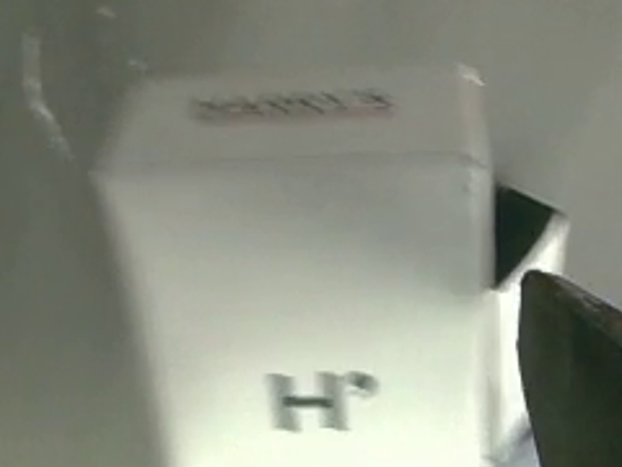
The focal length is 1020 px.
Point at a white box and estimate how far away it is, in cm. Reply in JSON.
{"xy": [299, 221], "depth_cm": 14.2}
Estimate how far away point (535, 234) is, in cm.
47.1
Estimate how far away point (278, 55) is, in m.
0.32
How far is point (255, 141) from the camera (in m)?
0.14
